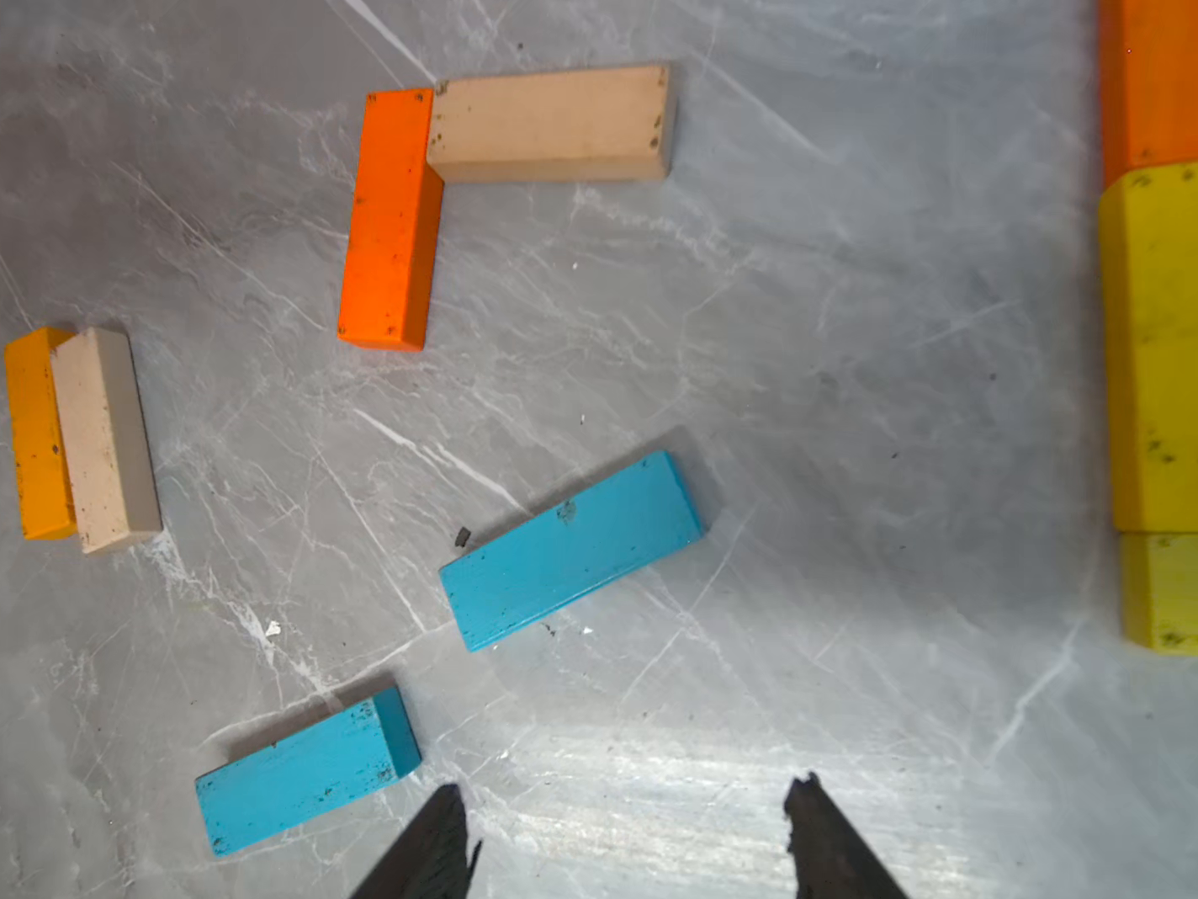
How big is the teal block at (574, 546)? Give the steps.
True span ≈ 9.0 cm
Opposite edges: (452, 609), (687, 490)
Apparent span = sqrt((687 - 452)^2 + (609 - 490)^2) = 263 px
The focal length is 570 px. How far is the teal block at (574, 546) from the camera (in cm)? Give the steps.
Distance from the camera = focal length * true span / apparent span = 570 * 9.0 / 263 = 19.5 cm
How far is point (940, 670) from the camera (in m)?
0.170
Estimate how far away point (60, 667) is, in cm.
26.3
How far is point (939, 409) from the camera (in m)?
0.174
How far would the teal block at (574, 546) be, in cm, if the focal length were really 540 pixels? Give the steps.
Distance from the camera = focal length * true span / apparent span = 540 * 9.0 / 263 = 18.5 cm
